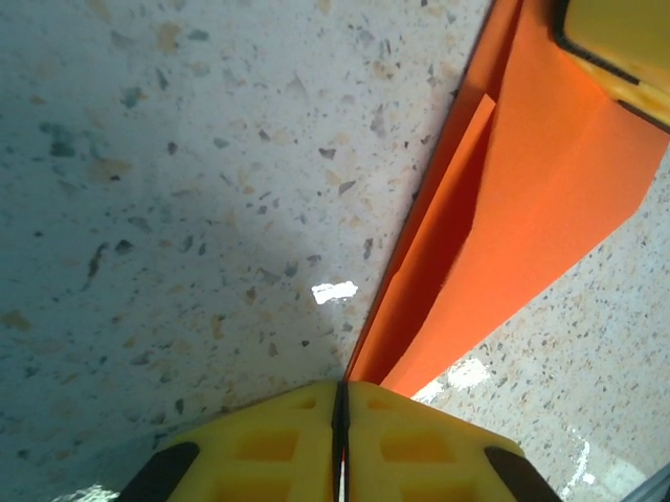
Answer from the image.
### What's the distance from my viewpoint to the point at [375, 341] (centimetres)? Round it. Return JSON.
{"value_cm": 9}

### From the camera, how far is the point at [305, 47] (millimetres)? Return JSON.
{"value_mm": 64}

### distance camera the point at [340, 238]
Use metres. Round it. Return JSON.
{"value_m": 0.08}

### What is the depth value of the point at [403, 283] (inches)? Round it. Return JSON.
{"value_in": 4}

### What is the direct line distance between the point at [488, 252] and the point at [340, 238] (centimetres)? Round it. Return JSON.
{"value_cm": 4}

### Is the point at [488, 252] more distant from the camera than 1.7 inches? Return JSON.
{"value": true}

